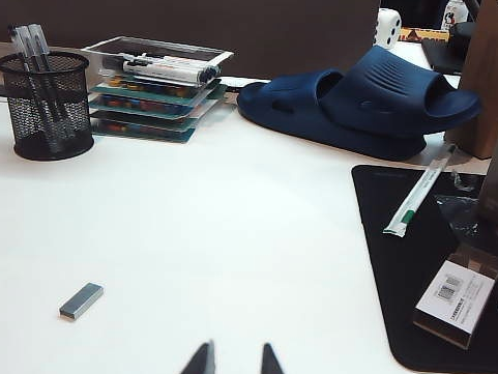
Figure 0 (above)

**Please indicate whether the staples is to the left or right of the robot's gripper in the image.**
left

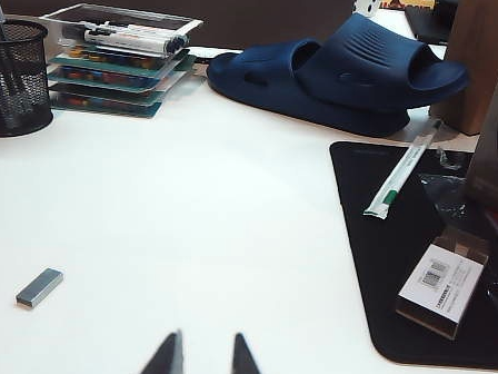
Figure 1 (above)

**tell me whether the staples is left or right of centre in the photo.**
left

